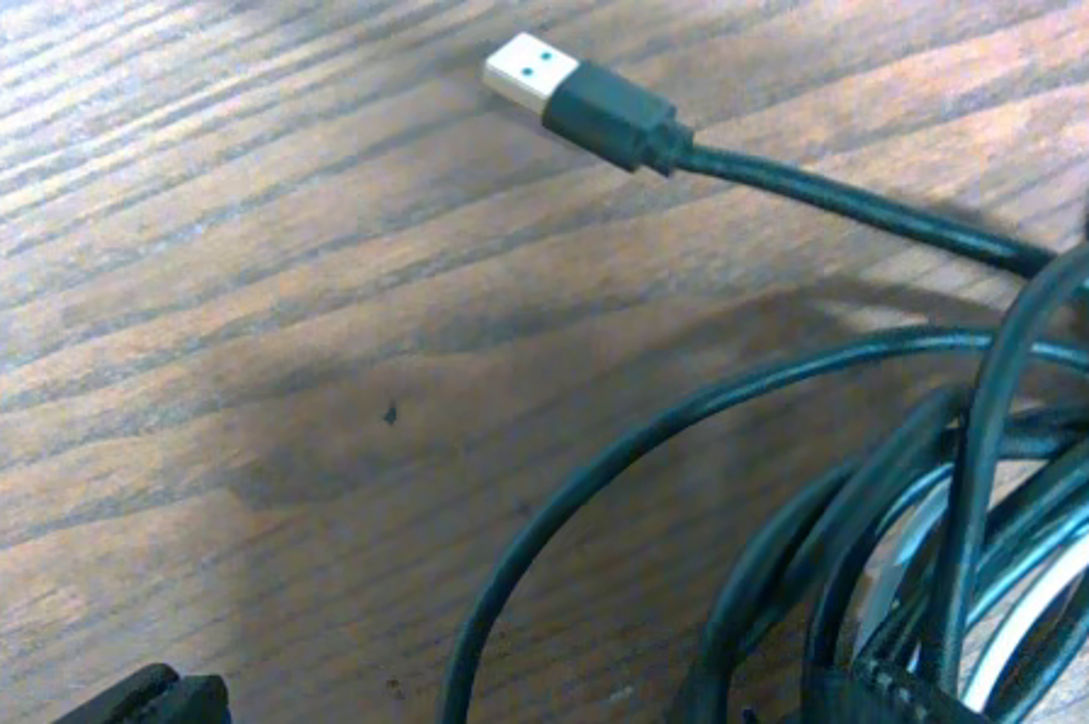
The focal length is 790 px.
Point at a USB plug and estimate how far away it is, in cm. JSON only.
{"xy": [596, 110], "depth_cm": 14.5}
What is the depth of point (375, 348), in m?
0.149
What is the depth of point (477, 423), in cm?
14.4
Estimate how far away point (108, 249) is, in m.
0.159
